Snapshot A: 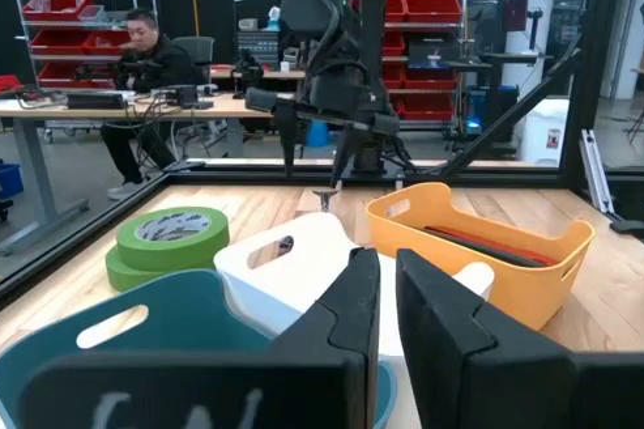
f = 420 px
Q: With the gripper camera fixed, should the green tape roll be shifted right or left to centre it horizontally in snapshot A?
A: right
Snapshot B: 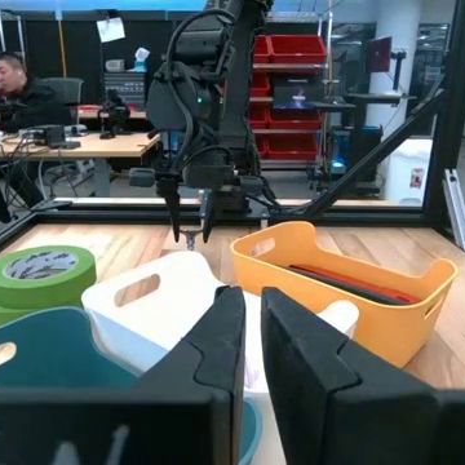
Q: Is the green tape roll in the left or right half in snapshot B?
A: left
